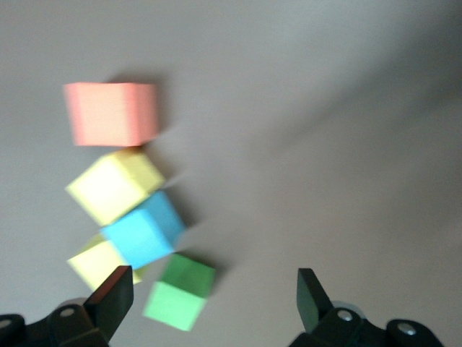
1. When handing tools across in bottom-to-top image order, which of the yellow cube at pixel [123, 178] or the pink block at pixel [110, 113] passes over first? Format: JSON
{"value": "the yellow cube"}
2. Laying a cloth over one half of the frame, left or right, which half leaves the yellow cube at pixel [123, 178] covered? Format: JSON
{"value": "left"}
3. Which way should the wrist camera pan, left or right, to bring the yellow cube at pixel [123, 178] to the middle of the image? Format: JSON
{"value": "left"}
